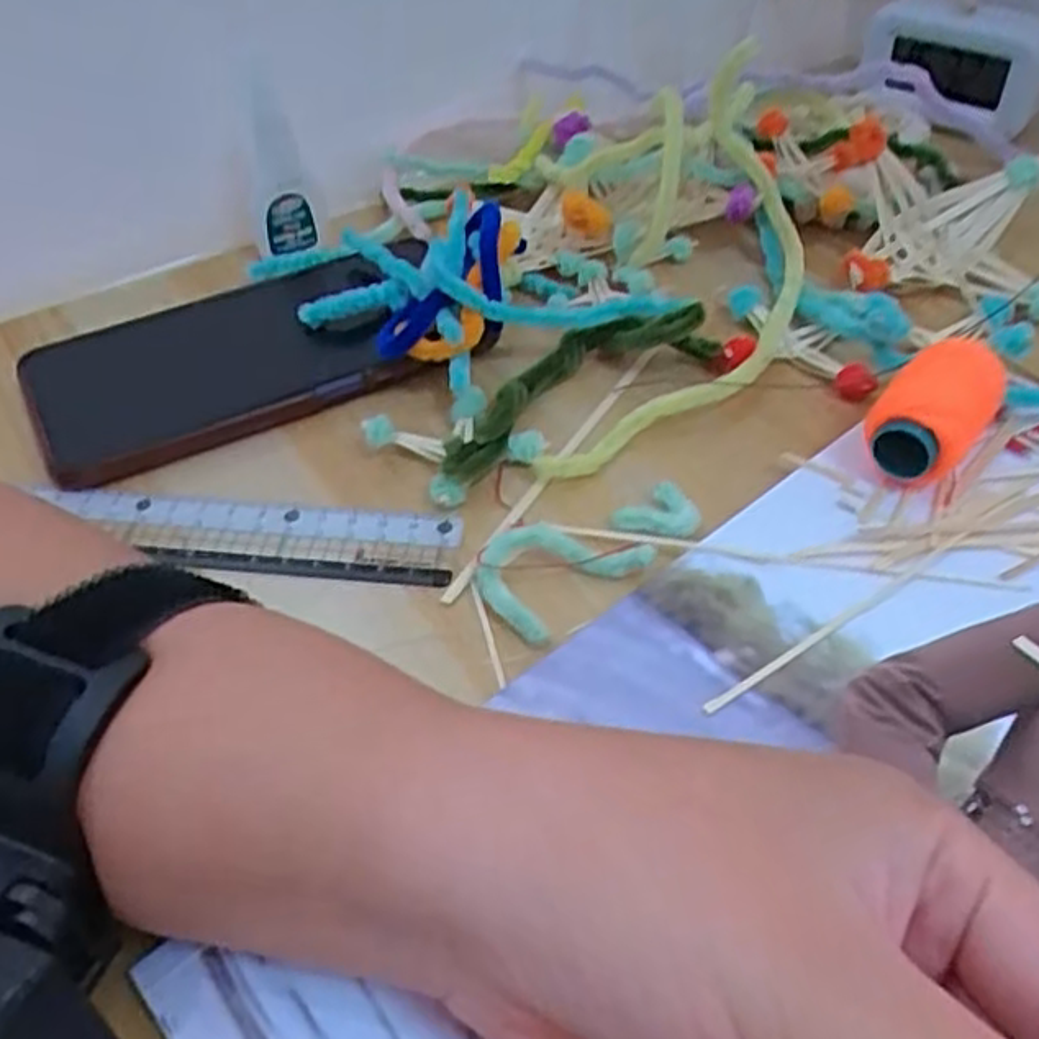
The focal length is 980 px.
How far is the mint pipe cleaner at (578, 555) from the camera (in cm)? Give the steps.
Edges: (496, 617), (671, 483)
Real size ≈ 6.6 cm
Apparent size = √((671 − 496)² + (617 − 483)²) = 220 px
Distance = focal length × real size / apparent size = 980 × 6.6 / 220 = 29.4 cm
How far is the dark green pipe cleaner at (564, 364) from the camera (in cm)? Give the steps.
Edges: (445, 449), (705, 310)
Real size ≈ 10.3 cm
Apparent size = √((705 − 445)² + (449 − 310)²) = 295 px
Distance = focal length × real size / apparent size = 980 × 10.3 / 295 = 34.2 cm
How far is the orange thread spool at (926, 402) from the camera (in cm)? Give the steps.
Edges: (988, 346), (882, 473)
Real size ≈ 5.2 cm
Apparent size = √((988 − 882)² + (473 − 346)²) = 165 px
Distance = focal length × real size / apparent size = 980 × 5.2 / 165 = 30.9 cm
